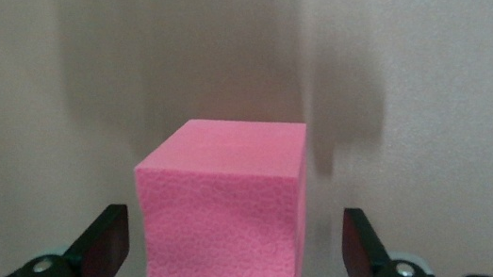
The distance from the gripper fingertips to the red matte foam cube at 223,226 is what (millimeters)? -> Around 40 mm to the red matte foam cube at 223,226.
